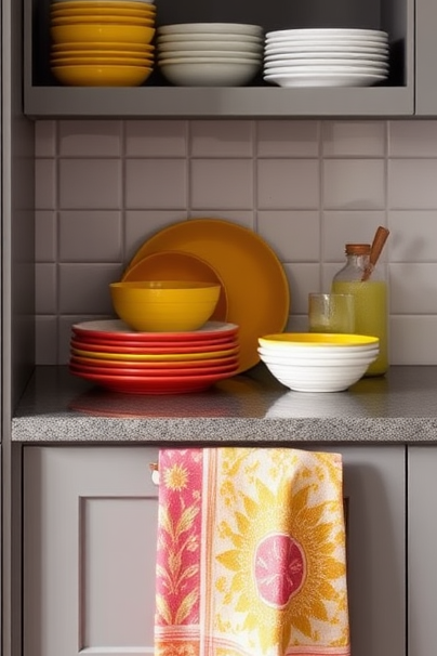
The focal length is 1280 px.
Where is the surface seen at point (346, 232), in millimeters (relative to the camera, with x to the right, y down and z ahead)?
(261, -196, 2625)

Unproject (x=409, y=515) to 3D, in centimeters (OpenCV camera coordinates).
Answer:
(30, 29, 203)

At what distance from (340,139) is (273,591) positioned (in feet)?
3.46

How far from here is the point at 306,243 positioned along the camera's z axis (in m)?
2.61

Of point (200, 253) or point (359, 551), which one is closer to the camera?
point (359, 551)

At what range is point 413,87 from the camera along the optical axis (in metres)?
2.25

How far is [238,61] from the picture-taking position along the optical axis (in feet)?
7.61

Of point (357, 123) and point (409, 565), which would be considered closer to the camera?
point (409, 565)

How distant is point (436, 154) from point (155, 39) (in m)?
0.64

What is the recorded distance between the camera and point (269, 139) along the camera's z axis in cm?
260

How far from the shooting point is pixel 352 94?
7.41 ft

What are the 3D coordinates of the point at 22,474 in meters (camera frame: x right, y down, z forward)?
(-0.31, 0.23, 2.00)

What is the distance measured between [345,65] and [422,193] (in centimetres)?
45

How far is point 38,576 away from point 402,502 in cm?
58

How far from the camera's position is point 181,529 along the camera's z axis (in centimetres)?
195

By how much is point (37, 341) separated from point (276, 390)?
55 centimetres

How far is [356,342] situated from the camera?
232 centimetres

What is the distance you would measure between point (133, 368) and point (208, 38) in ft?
2.03

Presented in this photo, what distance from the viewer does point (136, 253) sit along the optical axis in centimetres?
259

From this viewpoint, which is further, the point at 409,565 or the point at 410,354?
the point at 410,354

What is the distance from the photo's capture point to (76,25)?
2263mm
